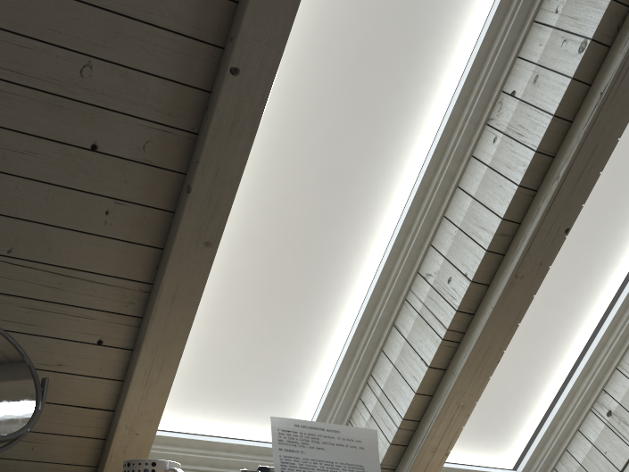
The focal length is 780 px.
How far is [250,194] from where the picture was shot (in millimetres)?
1503

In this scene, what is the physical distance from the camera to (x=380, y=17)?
1456mm

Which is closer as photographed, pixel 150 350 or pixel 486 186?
pixel 150 350

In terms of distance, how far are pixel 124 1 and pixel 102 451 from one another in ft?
2.40

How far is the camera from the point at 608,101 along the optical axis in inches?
52.1

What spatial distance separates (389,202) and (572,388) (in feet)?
2.38

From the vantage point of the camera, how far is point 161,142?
1.14 m

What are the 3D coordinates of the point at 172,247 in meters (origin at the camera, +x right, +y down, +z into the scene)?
(-0.21, 0.02, 1.17)

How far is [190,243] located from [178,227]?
3cm

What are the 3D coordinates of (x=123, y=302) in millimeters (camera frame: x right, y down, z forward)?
(-301, 103, 1220)

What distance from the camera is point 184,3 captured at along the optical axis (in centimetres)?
108

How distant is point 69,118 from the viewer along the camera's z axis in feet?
3.56

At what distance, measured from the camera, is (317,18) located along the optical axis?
4.65 feet

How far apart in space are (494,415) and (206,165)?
3.82 feet

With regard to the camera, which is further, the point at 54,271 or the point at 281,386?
the point at 281,386

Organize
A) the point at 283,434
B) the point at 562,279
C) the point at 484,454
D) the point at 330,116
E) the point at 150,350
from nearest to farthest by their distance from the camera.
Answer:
the point at 150,350 → the point at 283,434 → the point at 330,116 → the point at 562,279 → the point at 484,454

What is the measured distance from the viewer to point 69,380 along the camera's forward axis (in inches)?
48.9

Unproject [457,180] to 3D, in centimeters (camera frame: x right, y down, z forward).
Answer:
(27, -10, 154)

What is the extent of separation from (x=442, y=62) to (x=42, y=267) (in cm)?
83

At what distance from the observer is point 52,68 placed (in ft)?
3.47

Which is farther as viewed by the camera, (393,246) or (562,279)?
(562,279)

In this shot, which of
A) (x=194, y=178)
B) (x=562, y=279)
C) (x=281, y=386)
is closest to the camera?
(x=194, y=178)

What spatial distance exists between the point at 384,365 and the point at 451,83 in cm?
56
